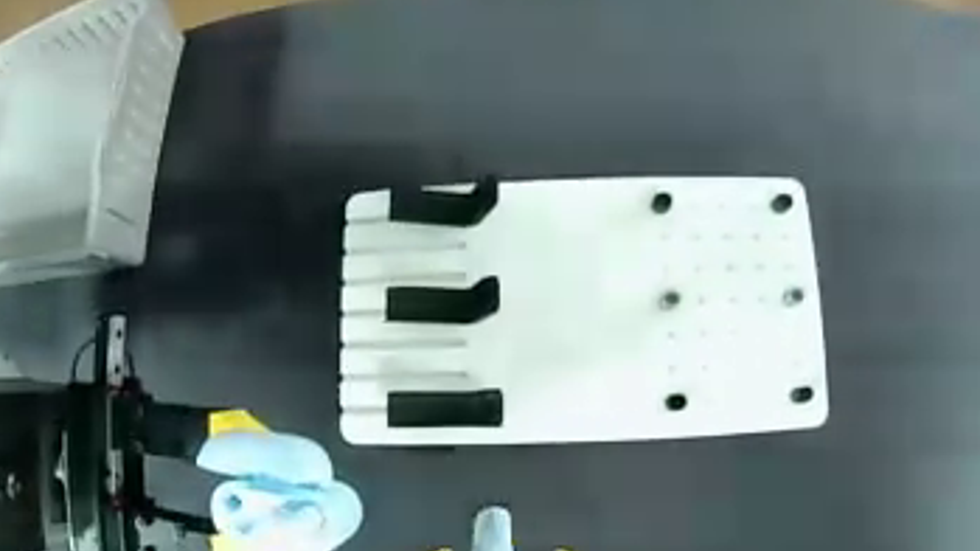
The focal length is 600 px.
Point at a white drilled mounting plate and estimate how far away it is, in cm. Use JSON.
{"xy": [591, 364], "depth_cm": 34.4}
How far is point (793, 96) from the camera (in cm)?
36.4
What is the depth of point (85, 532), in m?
0.190
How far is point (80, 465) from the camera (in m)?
0.193
